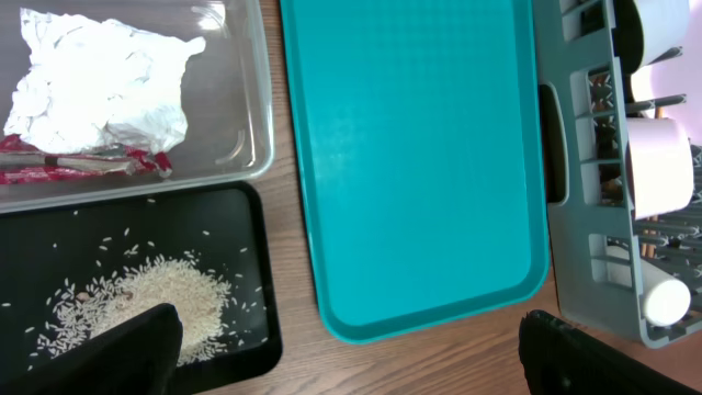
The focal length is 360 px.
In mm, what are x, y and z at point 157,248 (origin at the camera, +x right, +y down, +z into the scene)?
(-184, 47, 335)

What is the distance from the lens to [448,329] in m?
0.437

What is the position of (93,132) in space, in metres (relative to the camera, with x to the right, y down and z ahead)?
(-0.200, -0.051, 0.274)

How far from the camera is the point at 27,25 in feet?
0.884

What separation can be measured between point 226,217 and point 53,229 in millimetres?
145

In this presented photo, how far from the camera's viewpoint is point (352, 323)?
0.397 meters

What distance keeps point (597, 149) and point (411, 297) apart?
0.271m

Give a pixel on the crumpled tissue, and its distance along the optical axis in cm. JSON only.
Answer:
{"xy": [99, 81], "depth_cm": 28.2}

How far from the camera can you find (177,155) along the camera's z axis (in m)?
0.335

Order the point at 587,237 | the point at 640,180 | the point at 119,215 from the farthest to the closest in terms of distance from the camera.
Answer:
the point at 587,237 > the point at 640,180 > the point at 119,215

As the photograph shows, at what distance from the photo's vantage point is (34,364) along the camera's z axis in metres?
0.310

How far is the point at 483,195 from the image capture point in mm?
439

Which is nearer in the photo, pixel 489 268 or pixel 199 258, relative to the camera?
pixel 199 258

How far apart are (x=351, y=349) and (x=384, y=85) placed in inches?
11.72

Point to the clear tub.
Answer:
(247,99)

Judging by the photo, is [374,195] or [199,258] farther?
[374,195]

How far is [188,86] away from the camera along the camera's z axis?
0.334 m

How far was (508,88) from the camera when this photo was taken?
1.448 ft

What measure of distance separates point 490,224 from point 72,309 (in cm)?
44.8
